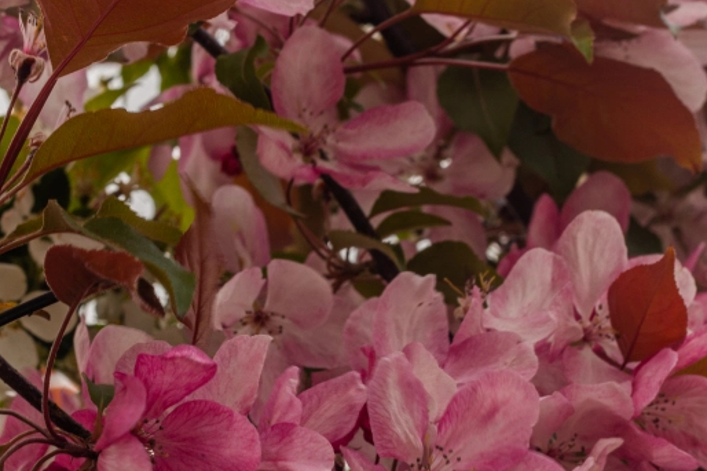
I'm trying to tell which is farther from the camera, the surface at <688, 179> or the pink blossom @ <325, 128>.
The surface at <688, 179>.
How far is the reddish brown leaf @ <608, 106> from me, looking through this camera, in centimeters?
About 42.0 centimeters.
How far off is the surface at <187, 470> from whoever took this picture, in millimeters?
About 304 millimeters.
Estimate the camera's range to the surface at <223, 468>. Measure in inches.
About 11.9 inches.
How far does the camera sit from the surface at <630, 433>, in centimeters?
About 35.8 centimeters.
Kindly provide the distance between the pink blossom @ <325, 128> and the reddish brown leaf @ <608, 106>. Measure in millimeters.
About 75 millimeters.
